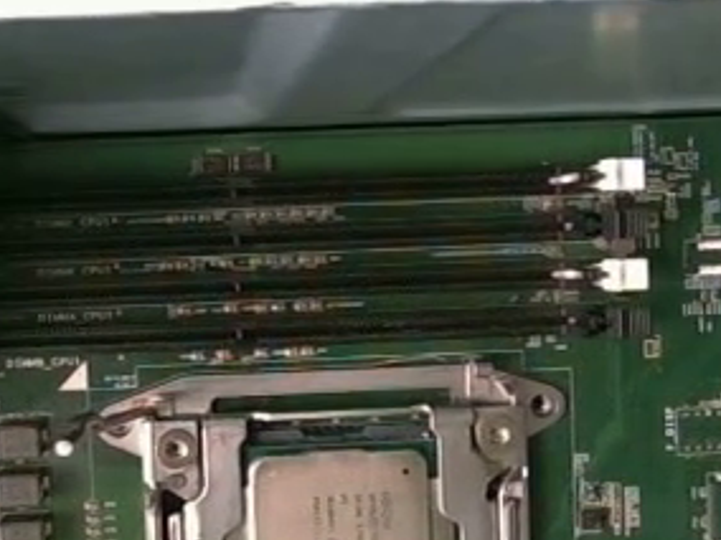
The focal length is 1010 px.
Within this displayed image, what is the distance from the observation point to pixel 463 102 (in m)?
0.20

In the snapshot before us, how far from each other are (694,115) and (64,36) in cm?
14.8

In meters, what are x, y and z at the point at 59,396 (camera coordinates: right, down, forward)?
(-0.066, 0.028, 0.214)

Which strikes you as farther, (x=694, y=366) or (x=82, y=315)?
(x=694, y=366)

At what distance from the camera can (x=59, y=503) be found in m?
0.21

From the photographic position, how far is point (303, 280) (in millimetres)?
221

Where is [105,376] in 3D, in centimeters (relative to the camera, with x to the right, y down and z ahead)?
(-5.6, 2.3, 21.5)

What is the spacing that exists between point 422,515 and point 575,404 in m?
0.04

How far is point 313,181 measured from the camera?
0.725ft

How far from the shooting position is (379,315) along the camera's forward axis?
8.81 inches

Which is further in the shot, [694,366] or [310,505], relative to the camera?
[694,366]

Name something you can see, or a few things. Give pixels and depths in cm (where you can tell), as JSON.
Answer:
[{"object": "thin wire lever", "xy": [138, 409]}, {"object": "cpu cover", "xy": [493, 533], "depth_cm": 22.5}]

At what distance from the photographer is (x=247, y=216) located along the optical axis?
21.9 centimetres

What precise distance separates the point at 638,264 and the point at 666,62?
0.06 m

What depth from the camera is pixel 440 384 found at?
0.23 m

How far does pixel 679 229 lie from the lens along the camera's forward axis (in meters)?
0.24

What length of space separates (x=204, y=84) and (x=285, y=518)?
0.10 m
